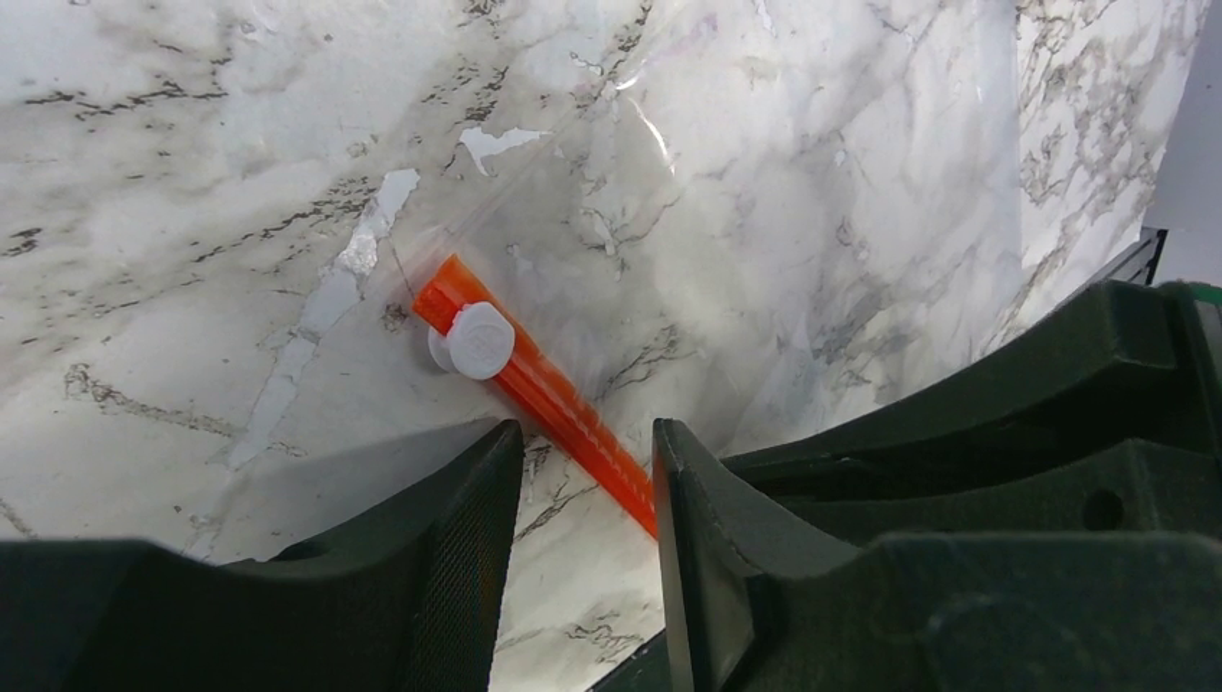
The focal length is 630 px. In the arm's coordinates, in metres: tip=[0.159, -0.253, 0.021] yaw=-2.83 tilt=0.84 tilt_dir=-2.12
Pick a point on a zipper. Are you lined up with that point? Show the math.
Zipper: pixel (555, 405)
Going straight down, the gripper lands at: (557, 414)
Error right in the picture ~ -0.001 m
Error up in the picture ~ 0.003 m
Picture right, in the arm's axes = (cos(yaw), sin(yaw)) = (cos(-2.83), sin(-2.83)) = (-0.952, -0.307)
Picture up, in the arm's axes = (-sin(yaw), cos(yaw)) = (0.307, -0.952)
Move = error right * picture right + error up * picture up = -0.001 * (-0.952, -0.307) + 0.003 * (0.307, -0.952) = (0.002, -0.003) m
New position = tip + move = (0.159, -0.253) + (0.002, -0.003) = (0.161, -0.256) m
Length of the move = sqrt(0.002**2 + (-0.003)**2) = 0.004 m
Lined up (within 0.02 m)? 0.004 < 0.02, so yes
